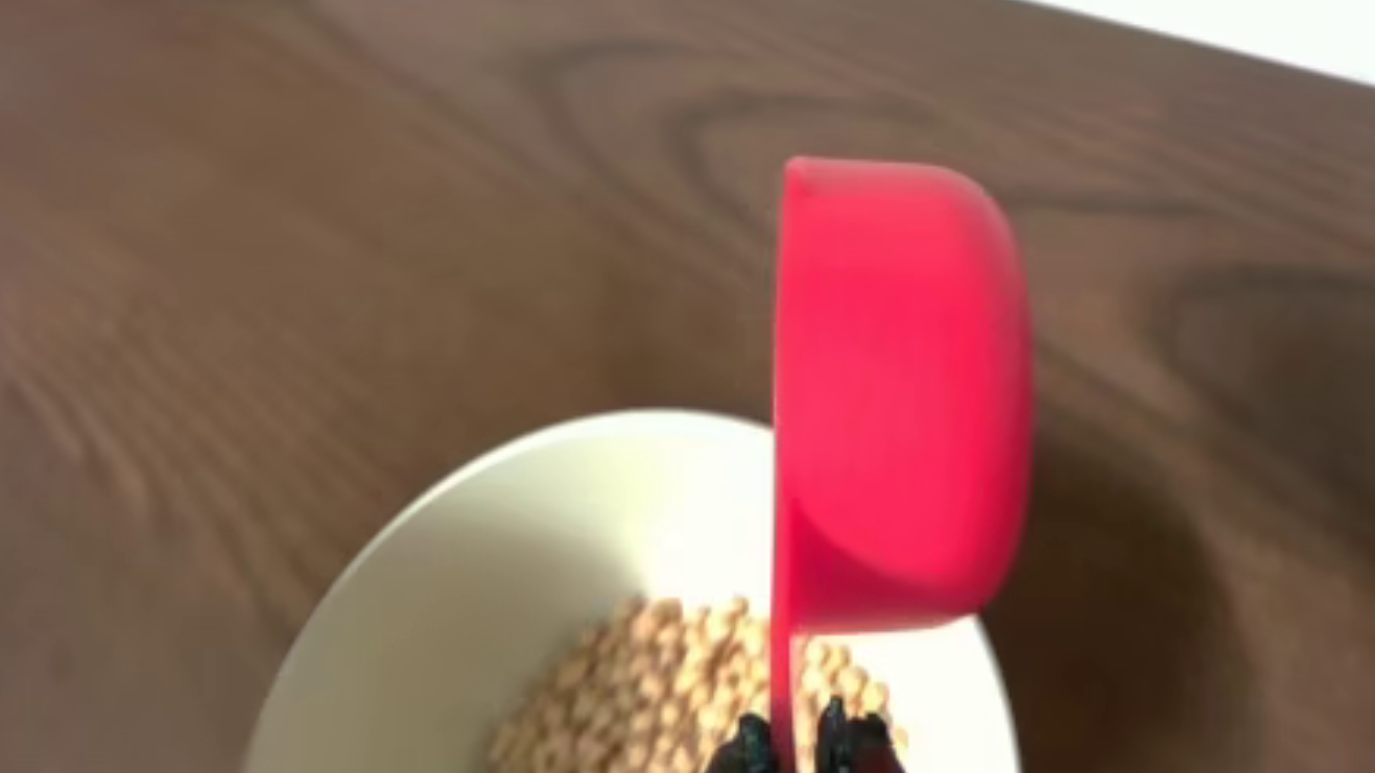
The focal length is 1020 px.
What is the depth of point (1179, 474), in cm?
29.7
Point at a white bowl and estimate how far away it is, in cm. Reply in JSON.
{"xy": [612, 508], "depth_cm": 25.0}
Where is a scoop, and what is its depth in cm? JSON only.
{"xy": [903, 377], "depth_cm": 9.8}
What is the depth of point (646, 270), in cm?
38.6
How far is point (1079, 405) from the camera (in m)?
0.314
